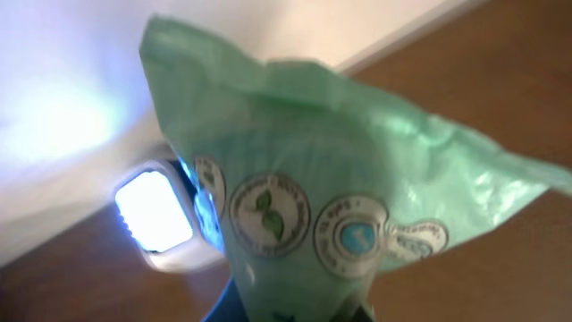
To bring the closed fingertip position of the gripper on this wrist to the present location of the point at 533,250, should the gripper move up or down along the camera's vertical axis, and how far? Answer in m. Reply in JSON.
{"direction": "down", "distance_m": 0.033}

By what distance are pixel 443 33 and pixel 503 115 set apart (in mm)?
93

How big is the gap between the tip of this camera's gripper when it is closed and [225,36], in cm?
19.3

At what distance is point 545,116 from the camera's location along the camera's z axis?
222mm

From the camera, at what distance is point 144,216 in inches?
12.56

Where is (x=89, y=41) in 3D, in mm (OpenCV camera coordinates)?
(-134, -82, 199)

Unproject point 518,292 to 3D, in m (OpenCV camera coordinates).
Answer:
(0.175, 0.099, 0.213)

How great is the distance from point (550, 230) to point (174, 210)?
1.056 ft

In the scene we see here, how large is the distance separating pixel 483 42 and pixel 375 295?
9.54 inches

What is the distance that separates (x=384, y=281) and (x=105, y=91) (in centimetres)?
29.6

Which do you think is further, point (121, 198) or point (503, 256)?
point (121, 198)

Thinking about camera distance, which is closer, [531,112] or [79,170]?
[531,112]

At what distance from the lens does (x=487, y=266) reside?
225mm

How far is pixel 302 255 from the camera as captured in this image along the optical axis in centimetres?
6.5

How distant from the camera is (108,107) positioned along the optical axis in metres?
0.267

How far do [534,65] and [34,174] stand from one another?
512 mm

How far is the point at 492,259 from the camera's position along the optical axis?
8.82 inches

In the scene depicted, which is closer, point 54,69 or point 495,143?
point 54,69

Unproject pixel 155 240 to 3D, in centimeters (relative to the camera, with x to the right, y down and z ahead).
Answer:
(-13.9, 8.7, 31.5)

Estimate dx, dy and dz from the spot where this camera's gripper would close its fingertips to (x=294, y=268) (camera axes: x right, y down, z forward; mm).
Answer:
(3, -11, -30)

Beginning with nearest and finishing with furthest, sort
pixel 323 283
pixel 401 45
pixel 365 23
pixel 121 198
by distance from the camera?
1. pixel 323 283
2. pixel 365 23
3. pixel 401 45
4. pixel 121 198

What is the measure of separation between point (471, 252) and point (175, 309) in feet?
1.139

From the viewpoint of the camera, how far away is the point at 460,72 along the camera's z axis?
10.02 inches

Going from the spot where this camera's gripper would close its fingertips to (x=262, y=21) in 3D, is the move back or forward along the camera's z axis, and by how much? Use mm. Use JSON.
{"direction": "forward", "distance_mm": 129}

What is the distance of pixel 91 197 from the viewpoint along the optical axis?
44.2 centimetres

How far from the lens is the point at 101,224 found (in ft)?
1.591

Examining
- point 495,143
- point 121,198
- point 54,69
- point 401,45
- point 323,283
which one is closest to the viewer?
point 323,283
